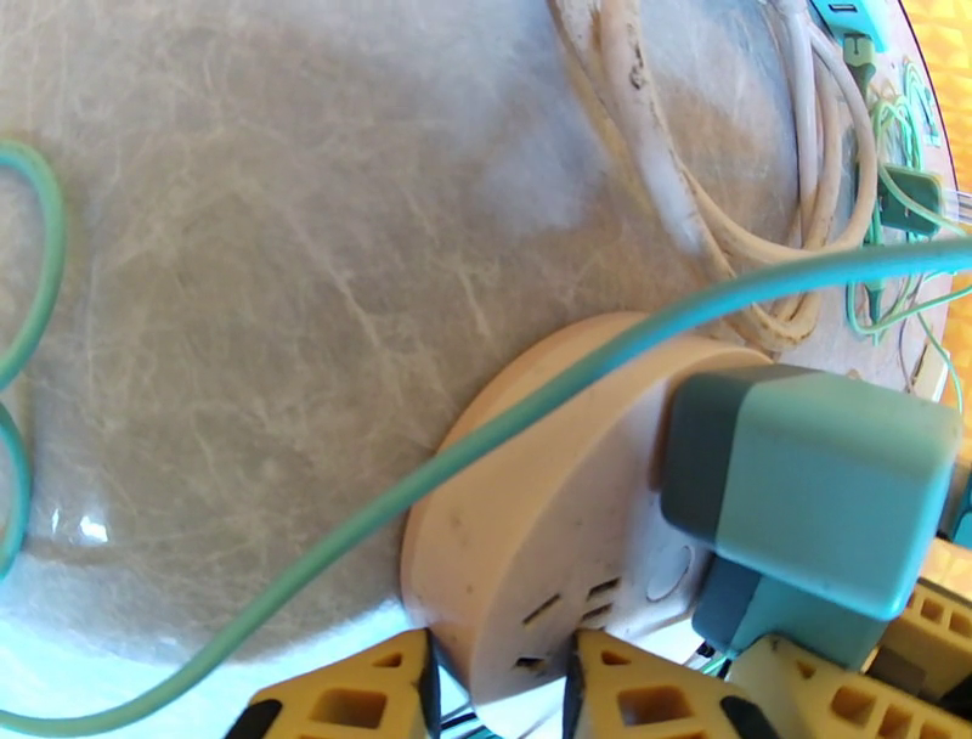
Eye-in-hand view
Input: Turn the picture upside down. Is the larger teal plug at 814,486 now to the left or right of the round cream socket at 535,547?
Output: left
Input: Suppose the larger teal plug at 814,486 gets flicked horizontally so it leaves the picture as soon as possible. Does it go right or left?
Output: right
